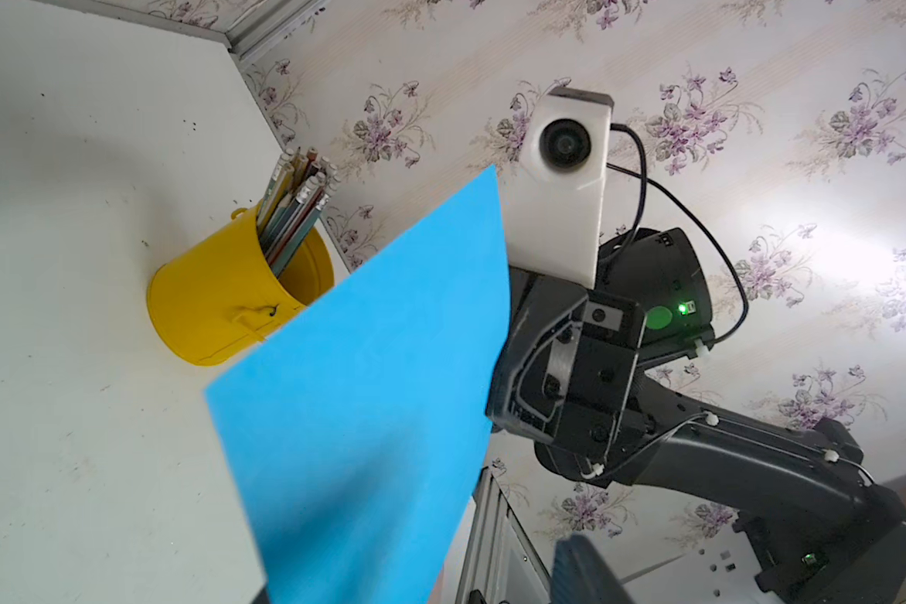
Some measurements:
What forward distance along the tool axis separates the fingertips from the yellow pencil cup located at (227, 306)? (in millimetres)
The yellow pencil cup located at (227, 306) is 276 mm ahead.
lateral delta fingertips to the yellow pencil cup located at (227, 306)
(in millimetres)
165 mm to the left, roughly.
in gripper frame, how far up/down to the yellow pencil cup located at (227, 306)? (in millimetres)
The up/down move of the end effector in its own frame that lines it up with the yellow pencil cup located at (227, 306) is 115 mm down.
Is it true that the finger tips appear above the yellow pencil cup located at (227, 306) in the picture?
No.
